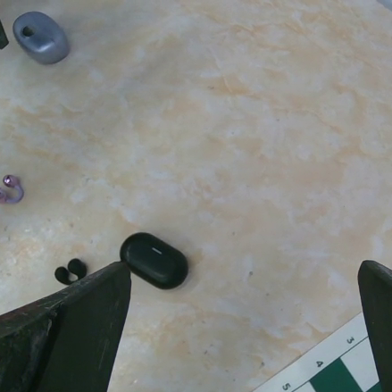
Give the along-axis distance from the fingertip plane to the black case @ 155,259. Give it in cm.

about 11.7 cm

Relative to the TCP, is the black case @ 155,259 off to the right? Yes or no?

no

